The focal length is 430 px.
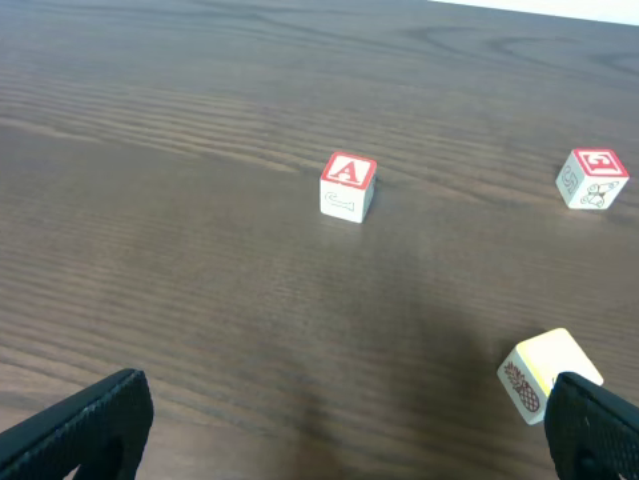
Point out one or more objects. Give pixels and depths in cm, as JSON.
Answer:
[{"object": "block", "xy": [348, 172], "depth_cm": 27.4}]

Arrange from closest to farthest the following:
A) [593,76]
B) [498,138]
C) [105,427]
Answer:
[105,427], [498,138], [593,76]

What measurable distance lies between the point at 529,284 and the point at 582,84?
0.867 ft

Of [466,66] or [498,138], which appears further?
[466,66]

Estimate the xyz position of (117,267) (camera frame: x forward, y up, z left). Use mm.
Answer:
(266, -16, 121)

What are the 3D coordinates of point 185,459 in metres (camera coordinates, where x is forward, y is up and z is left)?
(0.197, -0.099, 0.060)

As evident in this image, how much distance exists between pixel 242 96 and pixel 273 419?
0.279m

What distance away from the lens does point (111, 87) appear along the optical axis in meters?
0.393

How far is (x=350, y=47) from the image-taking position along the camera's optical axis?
0.443 metres

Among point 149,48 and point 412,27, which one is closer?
point 149,48

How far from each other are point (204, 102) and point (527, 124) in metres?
0.279

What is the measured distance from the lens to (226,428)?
206 millimetres

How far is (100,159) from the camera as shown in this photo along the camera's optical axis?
0.330m

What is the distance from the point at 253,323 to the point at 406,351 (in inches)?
3.34

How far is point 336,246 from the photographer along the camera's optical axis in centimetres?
27.6

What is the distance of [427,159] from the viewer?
33.0cm

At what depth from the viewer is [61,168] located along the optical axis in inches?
12.74

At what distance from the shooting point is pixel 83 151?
0.336 meters
